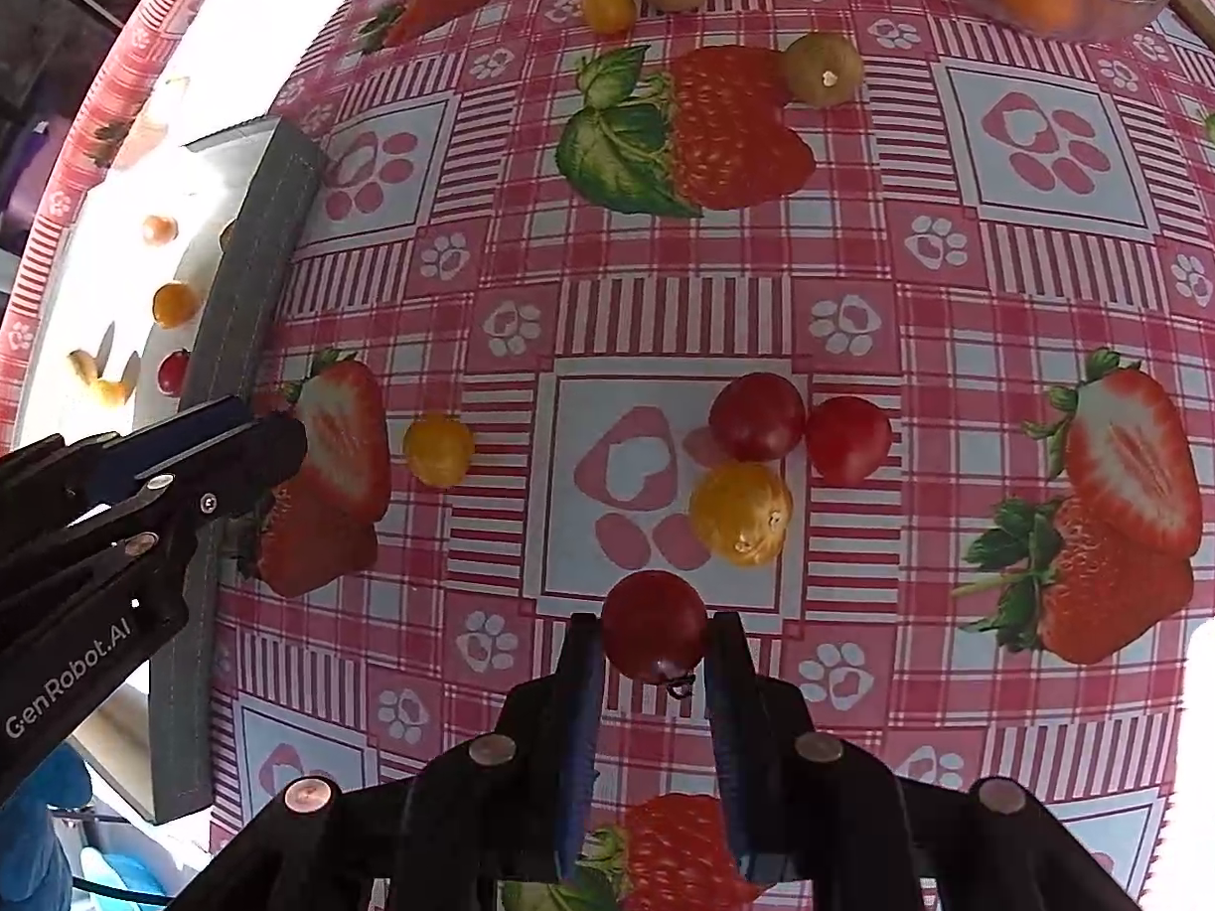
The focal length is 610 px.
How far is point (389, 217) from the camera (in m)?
0.198
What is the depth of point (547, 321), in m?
0.177
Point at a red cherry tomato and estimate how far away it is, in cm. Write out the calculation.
Pixel: (654, 627)
Edge pixels: (633, 680), (675, 575)
Apparent span = sqrt((675 - 633)^2 + (680 - 575)^2) = 113 px
Real span: about 2.2 cm
Distance = focal length * real span / apparent span = 610 * 2.2 / 113 = 11.9 cm
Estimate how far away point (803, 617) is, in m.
0.152
